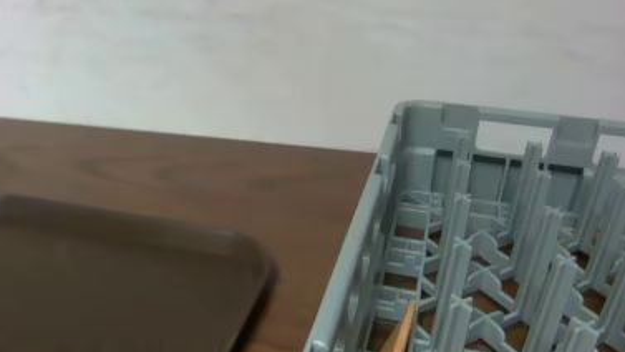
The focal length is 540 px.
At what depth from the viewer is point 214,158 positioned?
0.58m

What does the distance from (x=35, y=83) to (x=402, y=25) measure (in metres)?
0.44

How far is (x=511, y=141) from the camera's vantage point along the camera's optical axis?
470 millimetres

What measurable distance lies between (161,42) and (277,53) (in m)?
0.13

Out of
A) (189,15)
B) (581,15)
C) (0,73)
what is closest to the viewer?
(581,15)

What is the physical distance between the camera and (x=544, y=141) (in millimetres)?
468

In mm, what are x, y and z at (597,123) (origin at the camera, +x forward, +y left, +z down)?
(444, -228, -41)

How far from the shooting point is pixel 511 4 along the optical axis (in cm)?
53.0

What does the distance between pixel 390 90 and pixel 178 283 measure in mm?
312

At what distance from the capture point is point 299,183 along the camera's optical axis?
0.54 m

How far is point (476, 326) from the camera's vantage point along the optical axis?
334mm

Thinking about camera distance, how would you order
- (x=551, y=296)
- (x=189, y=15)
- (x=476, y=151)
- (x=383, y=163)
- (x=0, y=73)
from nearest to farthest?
(x=551, y=296) → (x=383, y=163) → (x=476, y=151) → (x=189, y=15) → (x=0, y=73)

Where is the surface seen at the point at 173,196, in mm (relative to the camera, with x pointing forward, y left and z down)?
(505, 132, 20)

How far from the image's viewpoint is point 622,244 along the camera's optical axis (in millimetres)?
392

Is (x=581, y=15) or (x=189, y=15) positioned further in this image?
(x=189, y=15)

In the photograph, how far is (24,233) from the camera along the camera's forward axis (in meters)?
0.43

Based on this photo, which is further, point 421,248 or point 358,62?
point 358,62

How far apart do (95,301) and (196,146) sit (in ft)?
0.90

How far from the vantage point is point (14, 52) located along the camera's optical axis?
63.4cm

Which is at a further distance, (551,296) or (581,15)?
(581,15)

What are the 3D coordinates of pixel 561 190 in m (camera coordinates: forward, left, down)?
(0.462, -0.209, 0.013)

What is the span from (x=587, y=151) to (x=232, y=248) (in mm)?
298

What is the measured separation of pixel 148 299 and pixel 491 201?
0.995 feet
